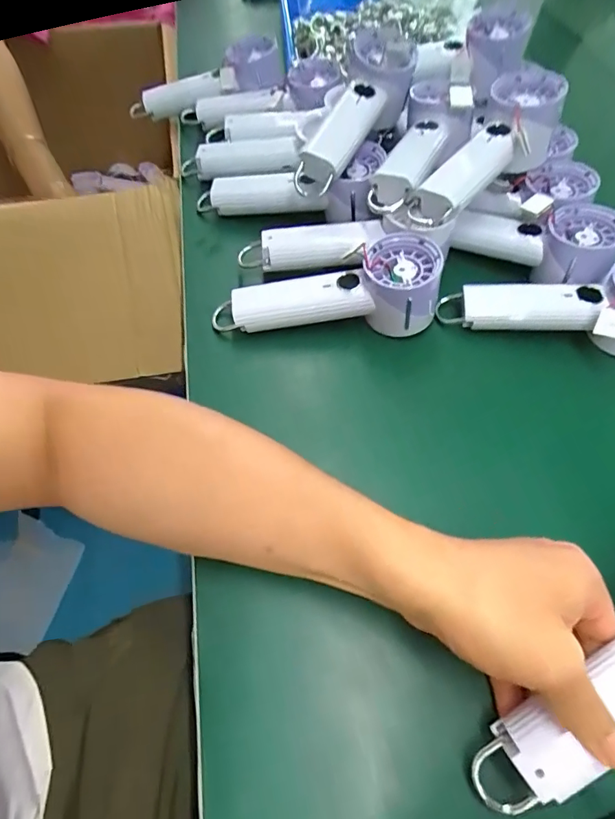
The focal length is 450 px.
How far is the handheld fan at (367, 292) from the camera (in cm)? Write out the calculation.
Endpoints: (216, 308), (433, 315)
Actual span ≈ 18.1 cm
Span in the image = √((433 − 216)² + (315 − 308)²) = 217 px
Depth = focal length × actual span ÷ span in the image = 450 × 18.1 ÷ 217 = 37.5 cm
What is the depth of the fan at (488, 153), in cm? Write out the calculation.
Endpoints: (548, 71), (435, 225)
Actual span ≈ 16.9 cm
Span in the image = √((548 − 435)² + (225 − 71)²) = 191 px
Depth = focal length × actual span ÷ span in the image = 450 × 16.9 ÷ 191 = 39.8 cm
